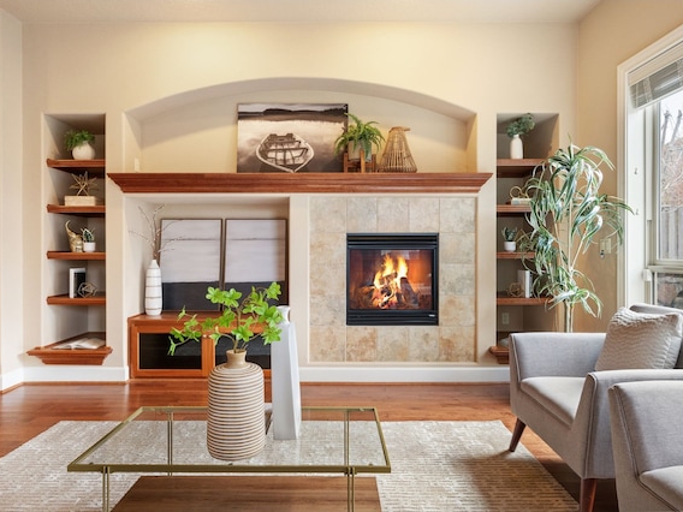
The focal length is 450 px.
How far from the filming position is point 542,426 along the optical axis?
216 cm

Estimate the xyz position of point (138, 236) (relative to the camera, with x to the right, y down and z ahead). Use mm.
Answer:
(-1868, -183, 4083)

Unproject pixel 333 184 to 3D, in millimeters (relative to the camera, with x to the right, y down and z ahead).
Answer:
(-68, -607, 3808)

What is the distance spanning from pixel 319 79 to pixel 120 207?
204 cm

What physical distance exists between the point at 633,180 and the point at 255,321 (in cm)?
293

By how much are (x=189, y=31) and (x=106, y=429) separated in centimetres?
320

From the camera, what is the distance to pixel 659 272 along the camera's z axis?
124 inches

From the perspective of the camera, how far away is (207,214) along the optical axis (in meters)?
4.30

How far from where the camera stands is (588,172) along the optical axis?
3202 millimetres

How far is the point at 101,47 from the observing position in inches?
149

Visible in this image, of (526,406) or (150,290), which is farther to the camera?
(150,290)

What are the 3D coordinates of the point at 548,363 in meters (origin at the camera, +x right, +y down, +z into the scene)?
(1.11, 0.58, 2.44)

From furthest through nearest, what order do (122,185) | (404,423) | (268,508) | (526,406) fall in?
1. (122,185)
2. (404,423)
3. (526,406)
4. (268,508)

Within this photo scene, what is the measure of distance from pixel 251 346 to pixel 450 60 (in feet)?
9.92

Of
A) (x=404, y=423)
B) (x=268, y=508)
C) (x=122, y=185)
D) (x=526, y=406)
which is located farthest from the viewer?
(x=122, y=185)

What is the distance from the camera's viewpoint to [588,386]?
1767mm

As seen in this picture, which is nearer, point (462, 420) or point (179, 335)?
point (179, 335)

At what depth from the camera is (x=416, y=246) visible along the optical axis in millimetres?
3910

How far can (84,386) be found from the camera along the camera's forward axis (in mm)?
3753

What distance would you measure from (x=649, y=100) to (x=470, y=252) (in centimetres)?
162

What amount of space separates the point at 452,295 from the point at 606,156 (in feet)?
5.07

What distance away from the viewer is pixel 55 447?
2.53 metres

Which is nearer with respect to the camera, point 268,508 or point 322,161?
point 268,508
